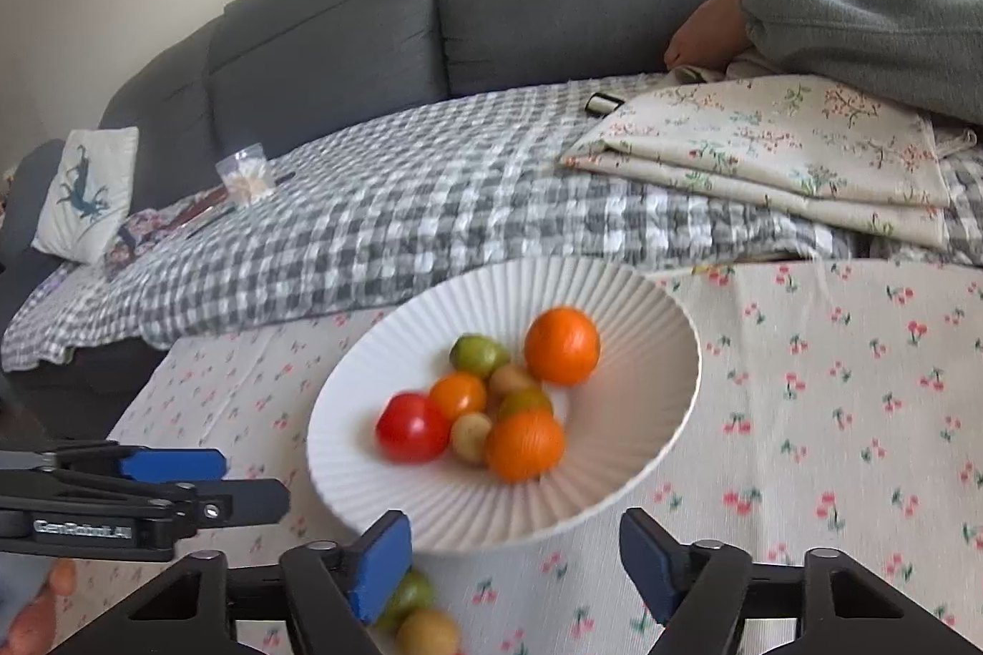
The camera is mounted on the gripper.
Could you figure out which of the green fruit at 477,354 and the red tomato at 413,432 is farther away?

the green fruit

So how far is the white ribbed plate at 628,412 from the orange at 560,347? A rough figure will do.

2 inches

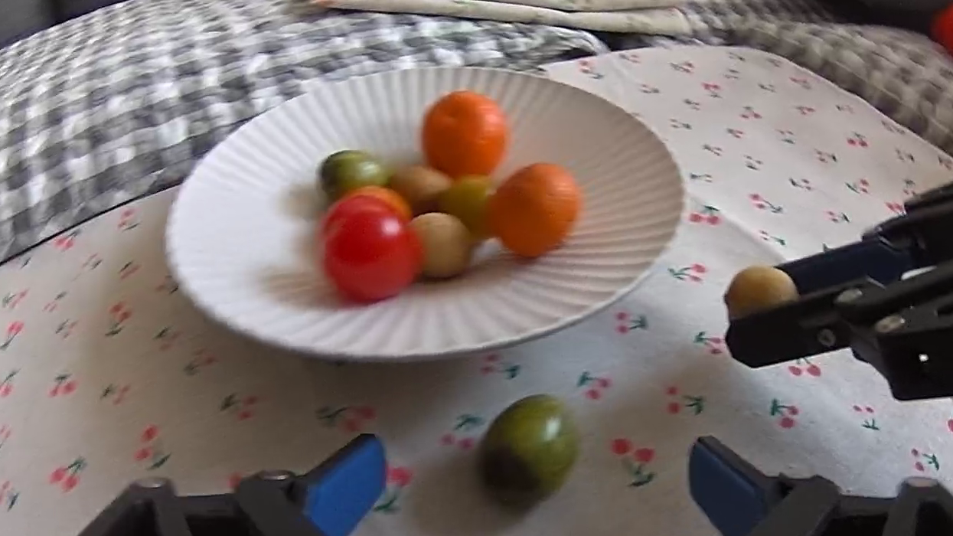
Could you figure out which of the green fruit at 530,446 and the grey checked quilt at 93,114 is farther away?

the grey checked quilt

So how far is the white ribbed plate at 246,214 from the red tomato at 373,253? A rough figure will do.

3 inches

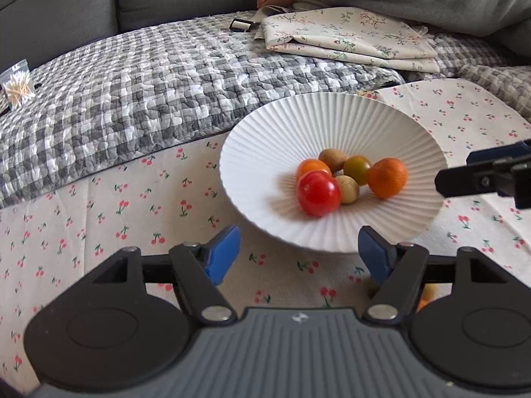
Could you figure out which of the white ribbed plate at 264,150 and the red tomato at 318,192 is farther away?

the white ribbed plate

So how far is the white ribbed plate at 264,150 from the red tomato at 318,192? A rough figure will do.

4 inches

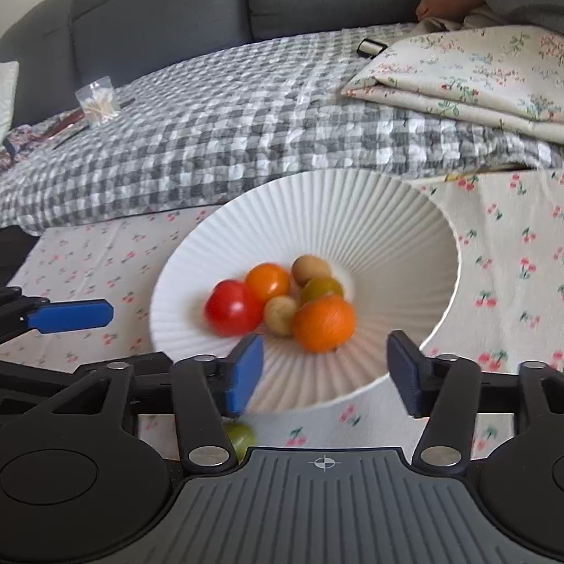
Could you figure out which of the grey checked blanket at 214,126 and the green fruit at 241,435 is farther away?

the grey checked blanket

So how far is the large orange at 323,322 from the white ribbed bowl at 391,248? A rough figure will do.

3 inches

